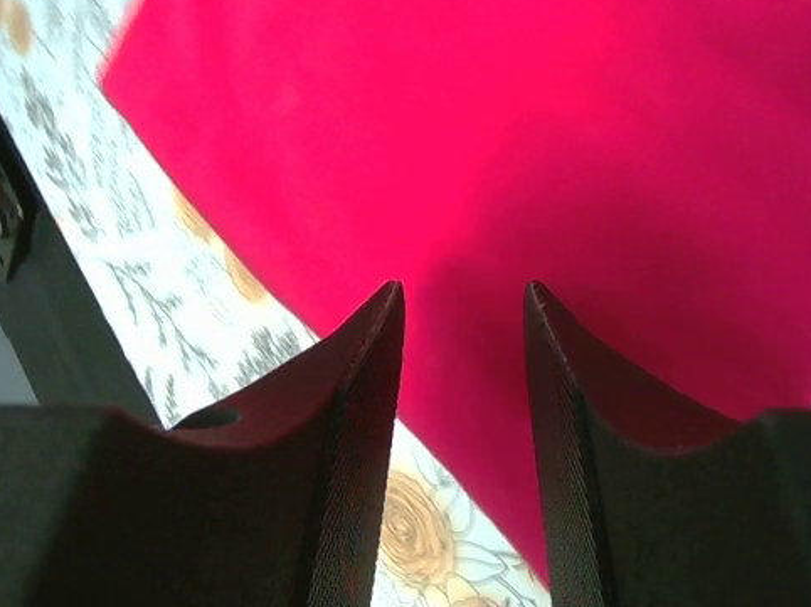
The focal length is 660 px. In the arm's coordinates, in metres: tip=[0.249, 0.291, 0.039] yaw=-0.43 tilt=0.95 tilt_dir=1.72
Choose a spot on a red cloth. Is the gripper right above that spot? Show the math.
Red cloth: pixel (660, 59)
Where the gripper would land: (515, 278)
Error right in the image ≈ 0.038 m
Error up in the image ≈ 0.052 m
Image right, in the arm's axes = (cos(yaw), sin(yaw)) = (cos(-0.43), sin(-0.43)) = (0.909, -0.417)
Image up, in the arm's axes = (-sin(yaw), cos(yaw)) = (0.417, 0.909)
Move = error right · image right + error up · image up = 0.038 · (0.909, -0.417) + 0.052 · (0.417, 0.909) = (0.056, 0.031) m
Target = tip + move = (0.249, 0.291) + (0.056, 0.031) = (0.305, 0.322) m
Distance to move = √(0.056² + 0.031²) = 0.064 m
Lined up (within 0.02 m)? 0.064 ≥ 0.02, so no
